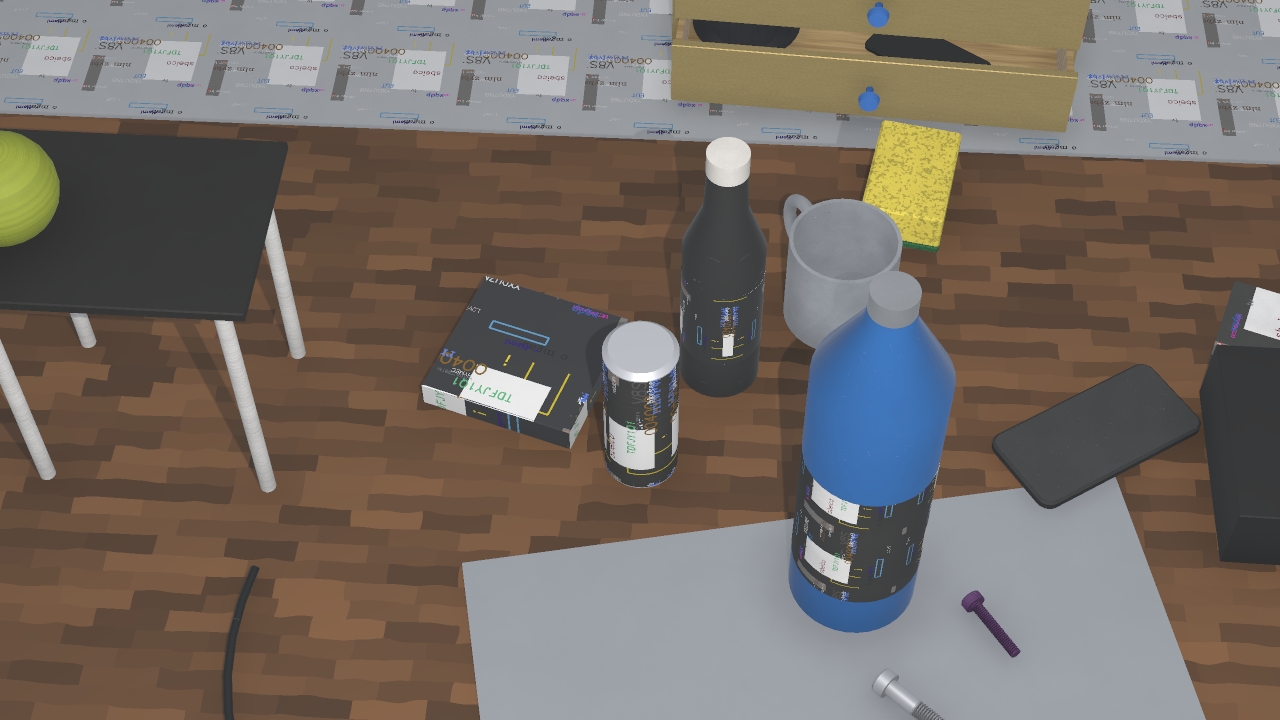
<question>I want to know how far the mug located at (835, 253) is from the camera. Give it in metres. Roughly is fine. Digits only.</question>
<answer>1.5</answer>
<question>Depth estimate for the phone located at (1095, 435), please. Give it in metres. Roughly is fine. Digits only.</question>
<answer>1.4</answer>
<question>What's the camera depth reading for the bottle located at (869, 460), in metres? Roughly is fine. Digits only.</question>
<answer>1.2</answer>
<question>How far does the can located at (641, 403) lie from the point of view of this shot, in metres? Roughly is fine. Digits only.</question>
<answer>1.3</answer>
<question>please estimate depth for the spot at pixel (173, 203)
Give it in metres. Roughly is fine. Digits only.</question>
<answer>1.3</answer>
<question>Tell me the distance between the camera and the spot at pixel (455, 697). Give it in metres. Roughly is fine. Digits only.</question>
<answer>1.3</answer>
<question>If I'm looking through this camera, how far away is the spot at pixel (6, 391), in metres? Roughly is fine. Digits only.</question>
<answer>1.3</answer>
